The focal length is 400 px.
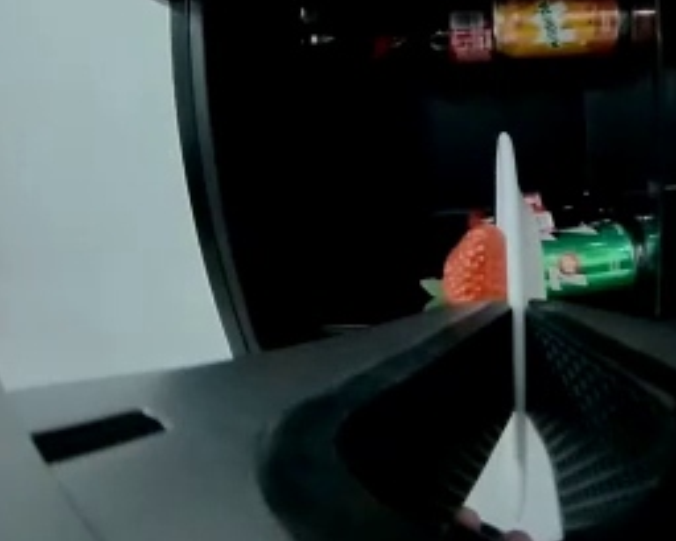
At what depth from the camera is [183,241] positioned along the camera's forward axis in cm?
84.0

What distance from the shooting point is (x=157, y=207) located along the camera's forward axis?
0.829m

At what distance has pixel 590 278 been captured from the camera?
0.314 m

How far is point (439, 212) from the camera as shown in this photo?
552 millimetres

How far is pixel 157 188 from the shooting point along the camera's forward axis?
81.1cm

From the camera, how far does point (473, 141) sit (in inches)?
19.46

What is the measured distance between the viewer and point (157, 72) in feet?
2.318

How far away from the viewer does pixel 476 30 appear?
0.321 meters

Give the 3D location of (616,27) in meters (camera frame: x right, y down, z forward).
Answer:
(0.219, -0.193, 0.230)

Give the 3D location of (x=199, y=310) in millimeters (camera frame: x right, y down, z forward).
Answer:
(-281, 86, 908)

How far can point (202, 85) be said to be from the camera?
0.310 m

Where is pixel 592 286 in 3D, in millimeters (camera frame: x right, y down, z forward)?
(217, 28, 318)
